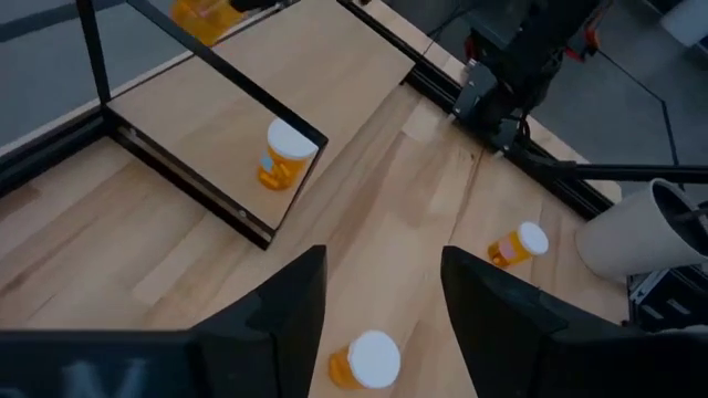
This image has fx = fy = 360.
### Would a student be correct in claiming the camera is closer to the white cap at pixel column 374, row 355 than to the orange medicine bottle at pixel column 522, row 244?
yes

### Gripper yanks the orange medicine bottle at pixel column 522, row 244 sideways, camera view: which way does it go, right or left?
left

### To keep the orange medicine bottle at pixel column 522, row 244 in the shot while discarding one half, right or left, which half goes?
left

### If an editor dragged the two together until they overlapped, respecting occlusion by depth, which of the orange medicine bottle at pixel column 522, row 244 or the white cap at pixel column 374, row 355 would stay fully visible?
the white cap

